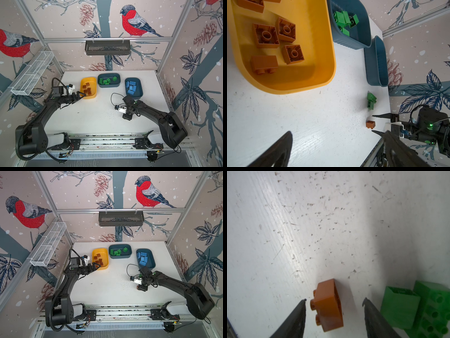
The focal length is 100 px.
| measured fingertip distance to the brown-orange lego at (327, 308) | 0.9 centimeters |
